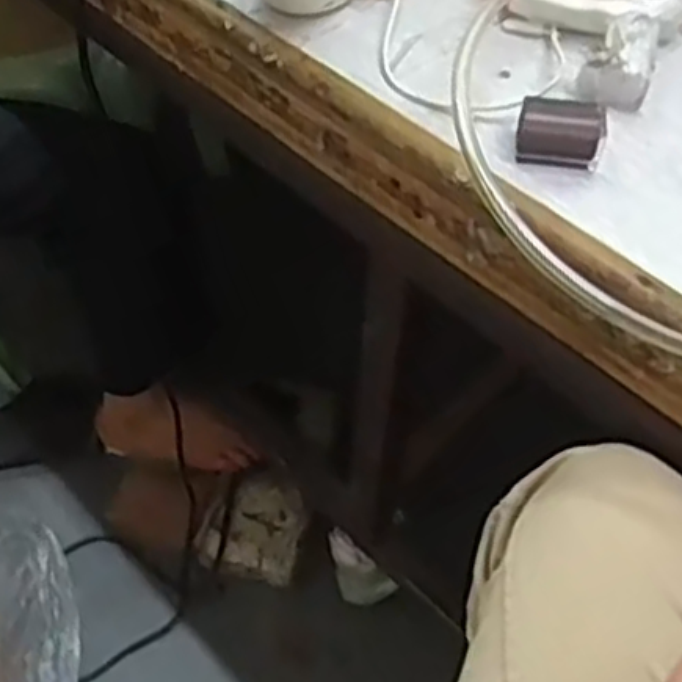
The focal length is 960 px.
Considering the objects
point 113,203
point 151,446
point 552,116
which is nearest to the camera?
point 552,116

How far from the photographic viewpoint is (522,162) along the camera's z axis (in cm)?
48.0

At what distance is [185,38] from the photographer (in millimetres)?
556

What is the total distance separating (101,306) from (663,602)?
1.969 feet

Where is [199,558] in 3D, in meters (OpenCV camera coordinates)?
(-0.160, 0.239, 1.078)

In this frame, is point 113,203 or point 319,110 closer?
point 319,110

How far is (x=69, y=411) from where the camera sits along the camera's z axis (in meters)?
1.21

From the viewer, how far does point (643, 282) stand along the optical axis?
0.43 metres

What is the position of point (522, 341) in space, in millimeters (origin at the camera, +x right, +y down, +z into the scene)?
(91, -2, 504)

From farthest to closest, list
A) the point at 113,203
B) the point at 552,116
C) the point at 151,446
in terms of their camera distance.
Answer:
the point at 151,446 > the point at 113,203 > the point at 552,116

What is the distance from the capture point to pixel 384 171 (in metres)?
0.50

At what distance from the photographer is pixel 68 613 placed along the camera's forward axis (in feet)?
2.34

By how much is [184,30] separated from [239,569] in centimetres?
67.1

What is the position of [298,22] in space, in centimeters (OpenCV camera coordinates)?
(-2.5, -18.3, 53.7)

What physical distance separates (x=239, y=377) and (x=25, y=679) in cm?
37.4

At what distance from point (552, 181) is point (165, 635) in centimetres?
78.9

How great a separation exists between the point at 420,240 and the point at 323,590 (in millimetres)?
655

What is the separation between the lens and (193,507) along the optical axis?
109.0 cm

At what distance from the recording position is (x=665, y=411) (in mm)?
458

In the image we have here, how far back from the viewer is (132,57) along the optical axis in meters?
0.63

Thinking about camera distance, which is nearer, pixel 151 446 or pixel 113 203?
pixel 113 203

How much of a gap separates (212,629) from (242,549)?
3.83 inches

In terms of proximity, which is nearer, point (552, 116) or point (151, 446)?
point (552, 116)
